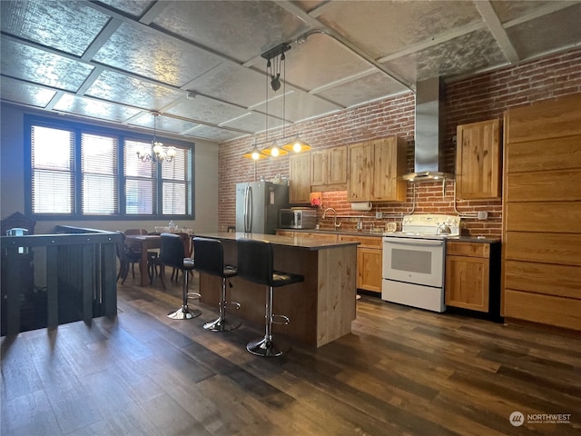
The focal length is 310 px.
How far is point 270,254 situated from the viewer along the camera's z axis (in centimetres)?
248

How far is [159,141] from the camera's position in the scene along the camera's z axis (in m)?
6.93

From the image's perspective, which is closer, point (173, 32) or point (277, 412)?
point (277, 412)

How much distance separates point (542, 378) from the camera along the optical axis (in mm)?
2238

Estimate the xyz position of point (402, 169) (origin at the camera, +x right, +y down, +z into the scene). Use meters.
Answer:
(1.66, -0.72, 4.54)

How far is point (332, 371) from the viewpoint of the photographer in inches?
91.3

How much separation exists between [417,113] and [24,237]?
4.80 metres

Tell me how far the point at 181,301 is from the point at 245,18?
11.1 ft

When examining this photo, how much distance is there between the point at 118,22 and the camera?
279 cm

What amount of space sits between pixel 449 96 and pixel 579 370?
3.33 meters

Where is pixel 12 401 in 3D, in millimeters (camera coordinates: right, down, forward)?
(-1713, 1126, 1890)

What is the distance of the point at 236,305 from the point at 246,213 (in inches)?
112

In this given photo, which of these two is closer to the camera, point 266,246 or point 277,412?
point 277,412

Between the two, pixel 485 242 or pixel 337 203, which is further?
pixel 337 203

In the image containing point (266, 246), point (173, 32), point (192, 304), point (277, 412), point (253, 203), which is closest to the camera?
point (277, 412)

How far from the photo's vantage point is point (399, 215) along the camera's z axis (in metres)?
4.66

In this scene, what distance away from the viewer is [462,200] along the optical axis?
4.00 metres

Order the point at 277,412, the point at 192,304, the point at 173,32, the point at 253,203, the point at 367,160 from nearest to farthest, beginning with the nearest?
the point at 277,412, the point at 173,32, the point at 192,304, the point at 367,160, the point at 253,203

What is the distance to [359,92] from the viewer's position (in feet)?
14.8

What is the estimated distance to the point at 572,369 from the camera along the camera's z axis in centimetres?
238

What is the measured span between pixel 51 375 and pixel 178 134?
5.80 m

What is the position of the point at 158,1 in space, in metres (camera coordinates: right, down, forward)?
(-1.08, -1.76, 2.50)

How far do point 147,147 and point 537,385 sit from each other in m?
7.20
